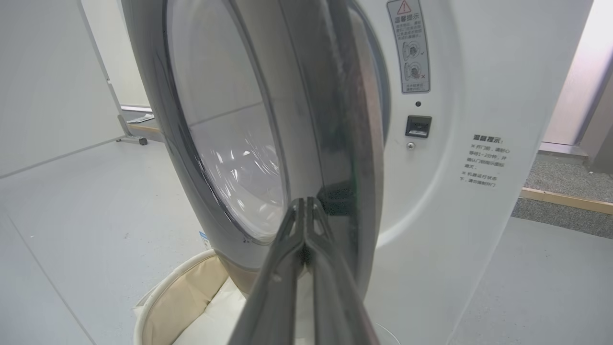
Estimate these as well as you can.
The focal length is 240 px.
The point at (x=101, y=26) sits deeper in the scene than the latch socket at (x=417, y=126), by 56.3 inches.
The point at (x=69, y=48) sits deeper in the scene than the washing machine at (x=459, y=96), by 49.6 inches.
The point at (x=196, y=303) sits deeper in the scene than the point at (x=148, y=317), by 4.2 inches.
The point at (x=397, y=240) sits deeper in the scene than the point at (x=416, y=17), by 3.8 inches.
